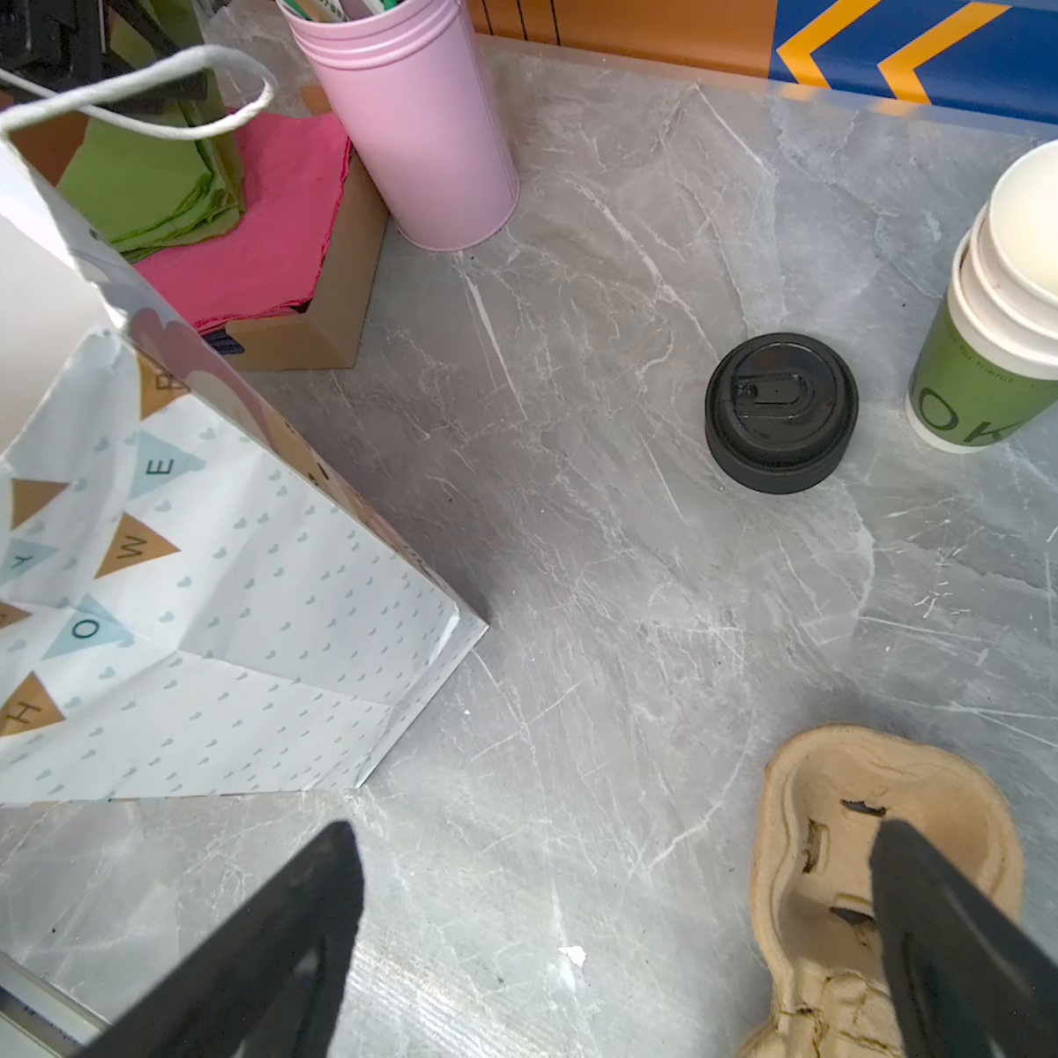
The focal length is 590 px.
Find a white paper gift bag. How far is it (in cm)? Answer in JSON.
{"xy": [101, 597], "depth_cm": 14.7}
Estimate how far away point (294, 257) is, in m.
0.41
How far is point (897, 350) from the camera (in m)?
0.40
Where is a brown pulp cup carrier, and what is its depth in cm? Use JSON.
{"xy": [848, 777], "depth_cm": 27.6}
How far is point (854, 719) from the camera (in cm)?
32.2
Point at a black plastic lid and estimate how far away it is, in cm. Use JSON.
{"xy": [784, 391], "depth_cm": 34.6}
